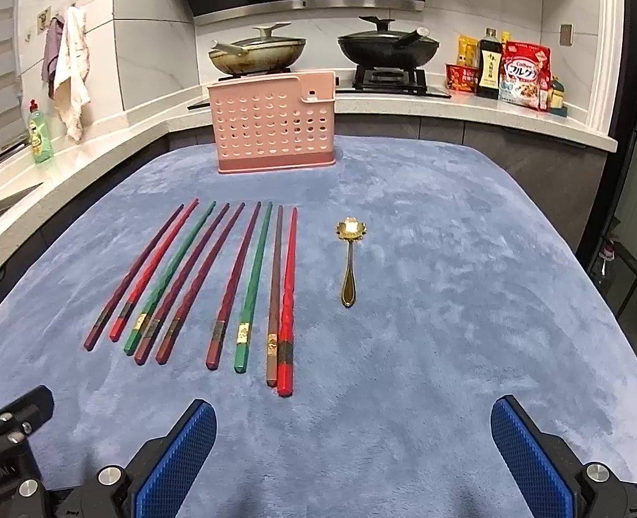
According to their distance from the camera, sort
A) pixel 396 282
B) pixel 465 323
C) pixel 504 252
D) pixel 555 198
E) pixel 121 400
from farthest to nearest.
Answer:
pixel 555 198, pixel 504 252, pixel 396 282, pixel 465 323, pixel 121 400

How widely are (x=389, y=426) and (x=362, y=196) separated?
0.967 feet

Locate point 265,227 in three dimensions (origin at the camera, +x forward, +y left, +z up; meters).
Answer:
(0.353, 0.056, 0.034)

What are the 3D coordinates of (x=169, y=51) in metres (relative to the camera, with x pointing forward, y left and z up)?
(0.995, 0.558, 0.776)

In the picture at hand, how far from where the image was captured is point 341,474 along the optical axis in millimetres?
148

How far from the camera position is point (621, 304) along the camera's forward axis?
2.654ft

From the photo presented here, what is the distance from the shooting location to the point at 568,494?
4.8cm

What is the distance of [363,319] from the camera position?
0.788ft

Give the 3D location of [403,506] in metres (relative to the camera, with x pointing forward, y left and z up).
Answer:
(0.129, -0.039, -0.119)

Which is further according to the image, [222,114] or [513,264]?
[222,114]

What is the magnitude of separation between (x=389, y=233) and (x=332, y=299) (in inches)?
4.46

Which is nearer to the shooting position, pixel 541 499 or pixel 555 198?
pixel 541 499

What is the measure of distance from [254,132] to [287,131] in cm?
4.8

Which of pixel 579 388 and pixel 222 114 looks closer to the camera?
pixel 579 388

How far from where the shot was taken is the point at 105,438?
163 millimetres

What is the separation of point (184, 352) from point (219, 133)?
0.37 meters

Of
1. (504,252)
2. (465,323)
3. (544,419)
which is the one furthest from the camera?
(504,252)

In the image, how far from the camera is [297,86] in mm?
438

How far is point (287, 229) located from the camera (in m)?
0.35

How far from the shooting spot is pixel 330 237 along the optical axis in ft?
1.10

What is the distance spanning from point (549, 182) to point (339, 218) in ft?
2.75

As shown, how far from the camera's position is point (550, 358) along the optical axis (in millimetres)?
195

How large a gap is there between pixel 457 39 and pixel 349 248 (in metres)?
1.31
